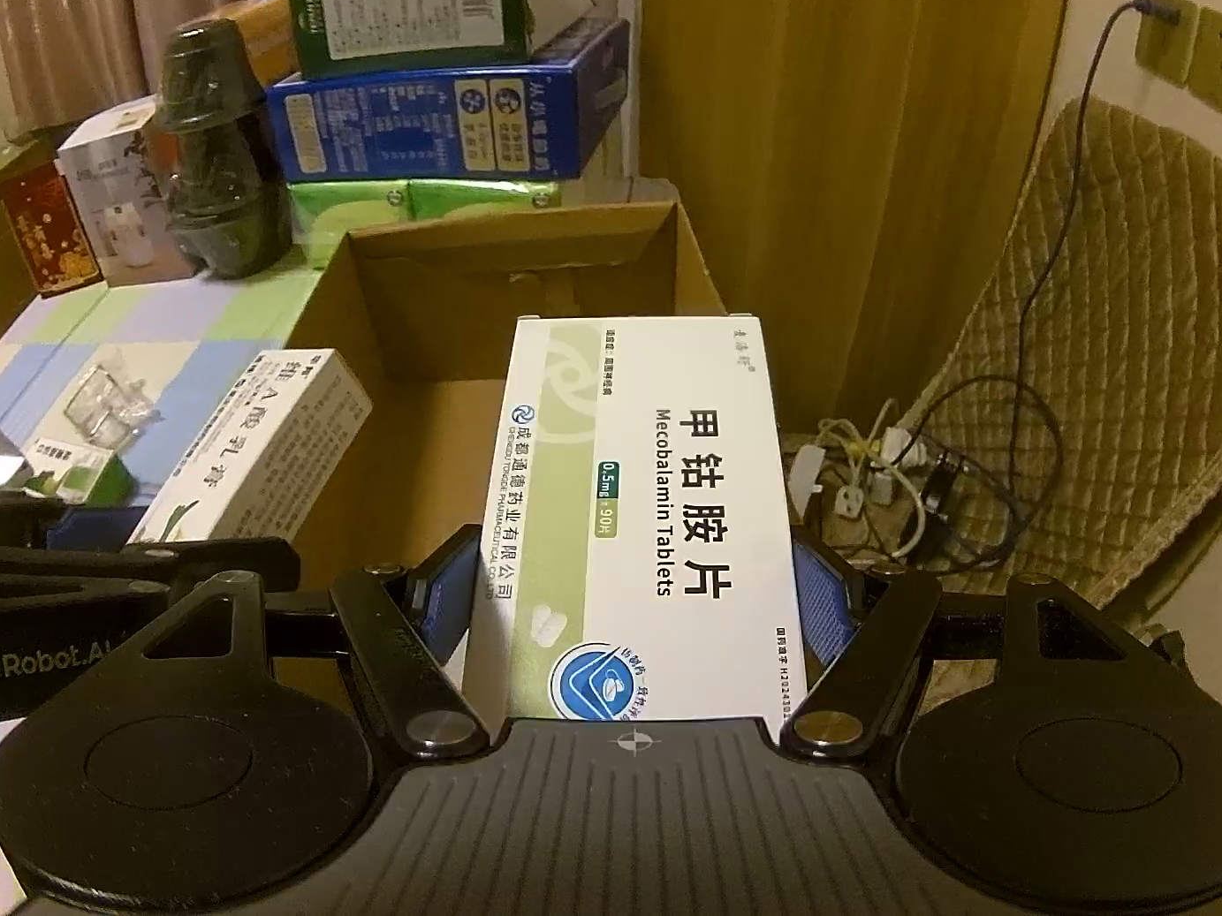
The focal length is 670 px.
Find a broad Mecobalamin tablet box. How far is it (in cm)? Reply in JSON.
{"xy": [641, 519], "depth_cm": 13.5}
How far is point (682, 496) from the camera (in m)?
0.138
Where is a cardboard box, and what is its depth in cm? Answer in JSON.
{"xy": [512, 263], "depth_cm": 40.8}
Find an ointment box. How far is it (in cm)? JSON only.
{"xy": [256, 449], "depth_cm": 15.8}
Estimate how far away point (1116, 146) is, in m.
0.490
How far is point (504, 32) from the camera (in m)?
0.431
